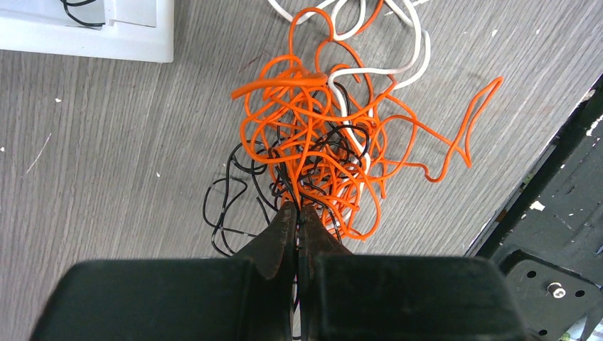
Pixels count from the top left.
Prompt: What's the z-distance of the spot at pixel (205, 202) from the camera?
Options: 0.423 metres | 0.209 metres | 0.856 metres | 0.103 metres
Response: 0.209 metres

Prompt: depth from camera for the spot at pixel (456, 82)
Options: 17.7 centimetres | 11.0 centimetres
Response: 17.7 centimetres

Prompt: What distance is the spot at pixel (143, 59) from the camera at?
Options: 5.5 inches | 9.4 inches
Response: 5.5 inches

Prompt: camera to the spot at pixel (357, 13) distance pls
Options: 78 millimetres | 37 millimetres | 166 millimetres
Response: 166 millimetres

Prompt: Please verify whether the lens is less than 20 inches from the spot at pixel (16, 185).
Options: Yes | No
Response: Yes

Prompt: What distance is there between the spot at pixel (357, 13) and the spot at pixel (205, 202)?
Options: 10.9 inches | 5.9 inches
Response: 5.9 inches

